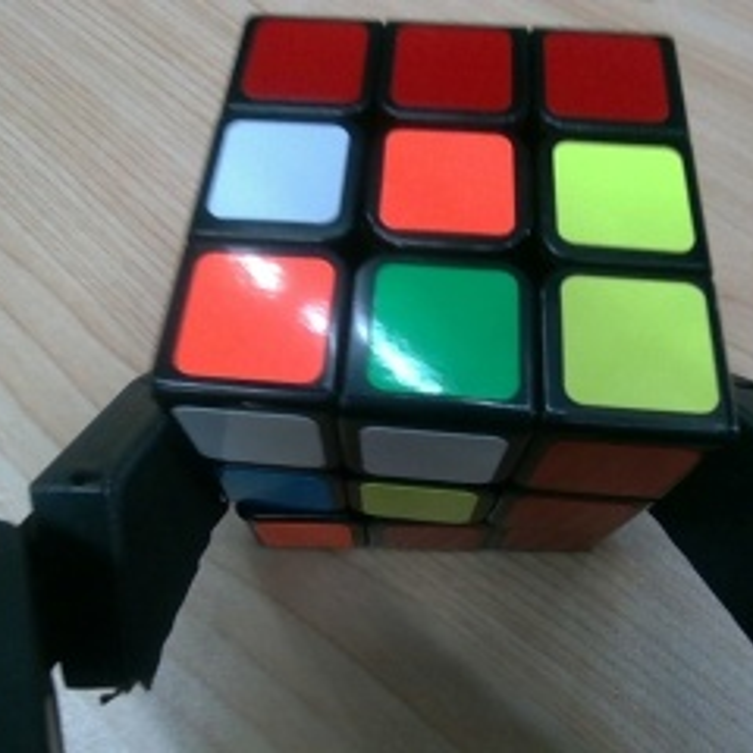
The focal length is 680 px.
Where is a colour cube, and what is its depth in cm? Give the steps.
Position in the image: (440, 381)
Endpoints: (177, 282), (710, 282)
Size in the image = 710 − 177 = 533 px
True size ≈ 4.9 cm
Depth = focal length × true size ÷ size in the image = 680 × 4.9 ÷ 533 = 6.3 cm
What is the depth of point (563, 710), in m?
0.10
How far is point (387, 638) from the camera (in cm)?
10.7
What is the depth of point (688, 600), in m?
0.11
